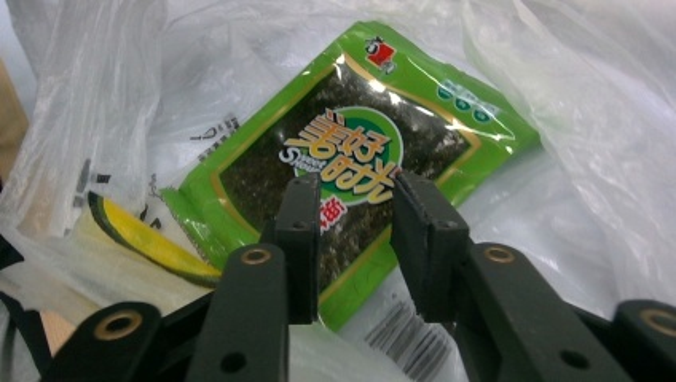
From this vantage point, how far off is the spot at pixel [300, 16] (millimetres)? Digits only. 223
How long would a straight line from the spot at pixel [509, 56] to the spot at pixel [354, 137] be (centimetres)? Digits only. 9.0
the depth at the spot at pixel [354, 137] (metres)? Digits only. 0.161
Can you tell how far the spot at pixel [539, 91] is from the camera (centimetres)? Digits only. 16.0
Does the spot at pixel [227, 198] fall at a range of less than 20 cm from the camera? yep
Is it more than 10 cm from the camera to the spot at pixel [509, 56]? yep
